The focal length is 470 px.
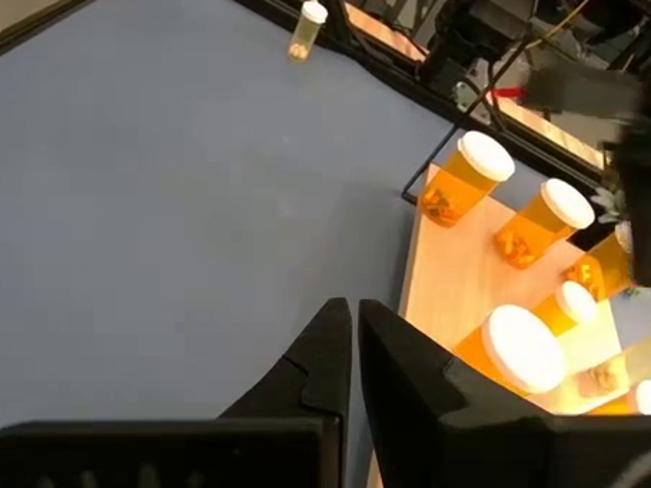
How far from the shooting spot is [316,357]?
75 mm

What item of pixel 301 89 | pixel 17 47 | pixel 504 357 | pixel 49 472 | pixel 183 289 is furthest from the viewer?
pixel 301 89

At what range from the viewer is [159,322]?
273 mm

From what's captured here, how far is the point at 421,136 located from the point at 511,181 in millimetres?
129

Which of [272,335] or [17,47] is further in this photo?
[17,47]

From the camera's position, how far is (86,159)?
1.058 feet

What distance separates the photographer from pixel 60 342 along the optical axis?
24.1 centimetres

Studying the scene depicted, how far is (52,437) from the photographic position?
3.4 centimetres

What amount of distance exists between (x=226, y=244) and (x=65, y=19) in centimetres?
25.9

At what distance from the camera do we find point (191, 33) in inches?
18.51

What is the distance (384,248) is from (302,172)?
9.8 cm

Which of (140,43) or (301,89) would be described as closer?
(140,43)

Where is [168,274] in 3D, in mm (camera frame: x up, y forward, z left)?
(-19, 296, 100)

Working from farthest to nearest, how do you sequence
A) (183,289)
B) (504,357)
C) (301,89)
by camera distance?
1. (301,89)
2. (183,289)
3. (504,357)

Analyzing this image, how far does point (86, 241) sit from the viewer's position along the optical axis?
285mm

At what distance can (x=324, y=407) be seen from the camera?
0.060m

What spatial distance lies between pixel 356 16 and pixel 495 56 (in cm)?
20.2

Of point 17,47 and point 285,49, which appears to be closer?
point 17,47

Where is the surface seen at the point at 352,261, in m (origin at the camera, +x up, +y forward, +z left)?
(-0.014, 0.375, -0.021)

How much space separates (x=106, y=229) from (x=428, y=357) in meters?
0.271

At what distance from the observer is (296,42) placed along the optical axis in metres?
0.517

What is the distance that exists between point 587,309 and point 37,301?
1.048ft

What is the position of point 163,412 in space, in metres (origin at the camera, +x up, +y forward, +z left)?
(-0.088, 0.242, 0.085)
